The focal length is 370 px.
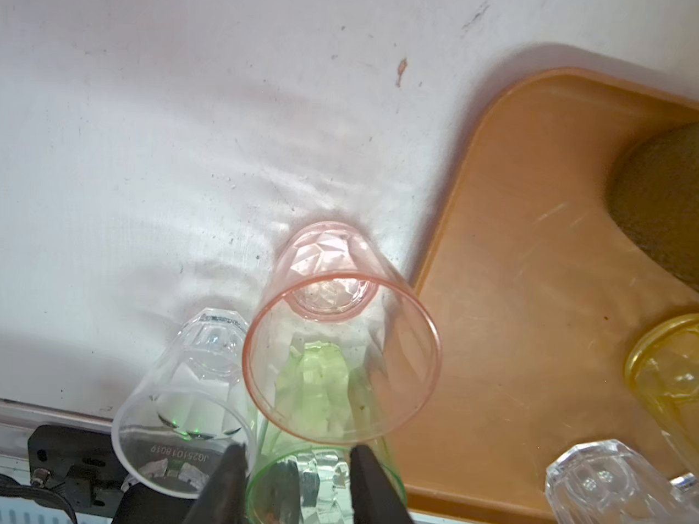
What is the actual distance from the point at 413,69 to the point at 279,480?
18.2 centimetres

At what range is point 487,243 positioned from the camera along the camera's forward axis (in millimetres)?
208

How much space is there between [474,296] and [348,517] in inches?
4.90

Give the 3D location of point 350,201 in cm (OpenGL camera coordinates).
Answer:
(-0.1, 2.9, -19.3)

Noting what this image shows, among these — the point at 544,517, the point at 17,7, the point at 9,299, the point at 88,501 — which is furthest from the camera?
the point at 544,517

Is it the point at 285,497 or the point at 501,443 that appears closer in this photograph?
the point at 285,497

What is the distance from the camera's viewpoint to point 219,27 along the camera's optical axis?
0.509ft

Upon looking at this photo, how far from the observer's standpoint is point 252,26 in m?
0.157

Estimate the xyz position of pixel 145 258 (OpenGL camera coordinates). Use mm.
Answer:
(-114, 2, -191)

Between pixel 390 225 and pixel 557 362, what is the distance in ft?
0.444

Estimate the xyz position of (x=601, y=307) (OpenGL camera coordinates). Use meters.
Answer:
(0.140, -0.024, -0.232)

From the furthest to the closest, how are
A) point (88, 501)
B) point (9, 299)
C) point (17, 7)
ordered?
1. point (88, 501)
2. point (9, 299)
3. point (17, 7)

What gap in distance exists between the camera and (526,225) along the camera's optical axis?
0.206 m

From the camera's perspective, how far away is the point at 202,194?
0.597 feet

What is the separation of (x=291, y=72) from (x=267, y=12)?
0.080ft

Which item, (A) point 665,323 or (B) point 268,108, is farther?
(A) point 665,323

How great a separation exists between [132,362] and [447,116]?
223 mm

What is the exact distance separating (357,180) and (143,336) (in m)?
0.154

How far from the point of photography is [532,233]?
209mm

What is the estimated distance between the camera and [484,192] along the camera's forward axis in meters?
0.197

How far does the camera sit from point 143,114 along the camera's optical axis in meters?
0.164

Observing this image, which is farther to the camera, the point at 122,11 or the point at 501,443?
the point at 501,443

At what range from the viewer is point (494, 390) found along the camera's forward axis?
25.0 centimetres
